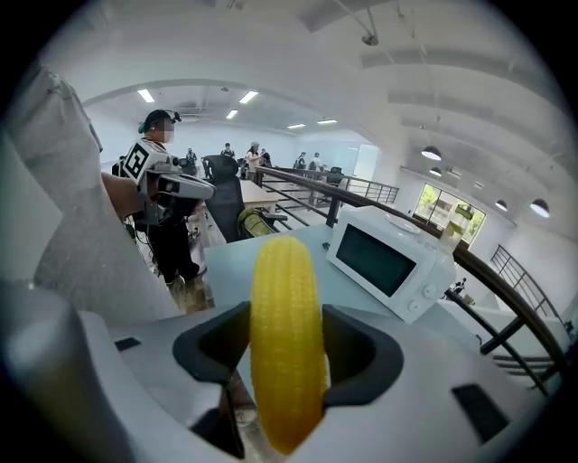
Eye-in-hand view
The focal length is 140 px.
farther object (the spot at pixel (393, 243) | the spot at pixel (316, 182)): The spot at pixel (316, 182)
the spot at pixel (214, 259) distance from viewpoint: 537 millimeters
the spot at pixel (406, 286) z-depth: 335 millimeters
distance camera to the spot at pixel (331, 325): 85 millimeters
